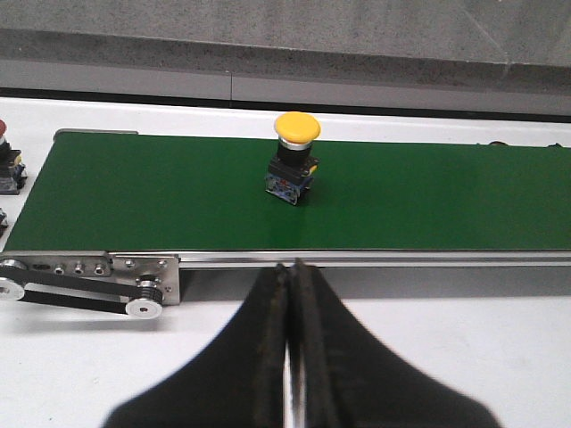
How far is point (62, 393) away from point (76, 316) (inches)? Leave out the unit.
2.5

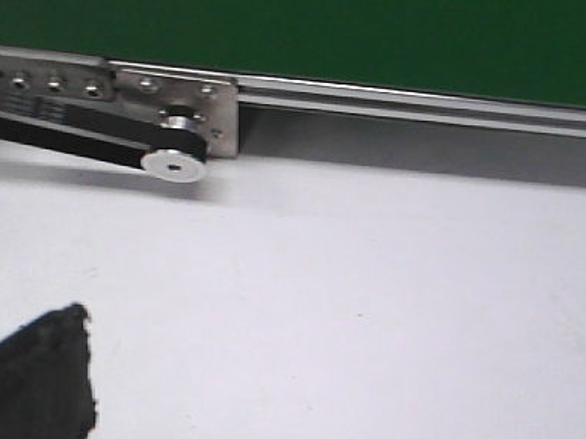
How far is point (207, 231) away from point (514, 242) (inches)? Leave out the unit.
5.9

